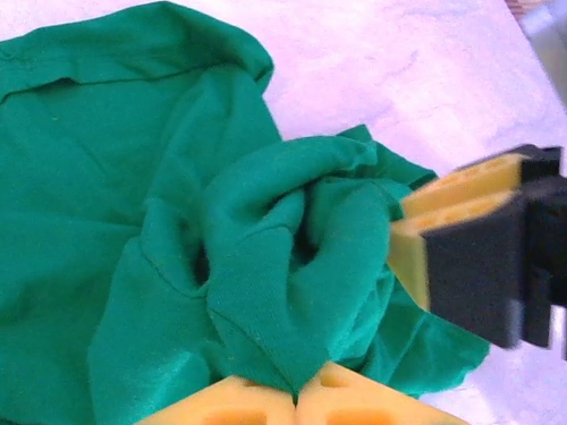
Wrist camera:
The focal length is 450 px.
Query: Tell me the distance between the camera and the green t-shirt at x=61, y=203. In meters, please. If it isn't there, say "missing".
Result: The camera is 0.243 m from the green t-shirt at x=61, y=203.
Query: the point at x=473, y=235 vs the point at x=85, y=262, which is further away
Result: The point at x=85, y=262 is the farther one.
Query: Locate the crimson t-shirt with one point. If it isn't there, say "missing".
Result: missing
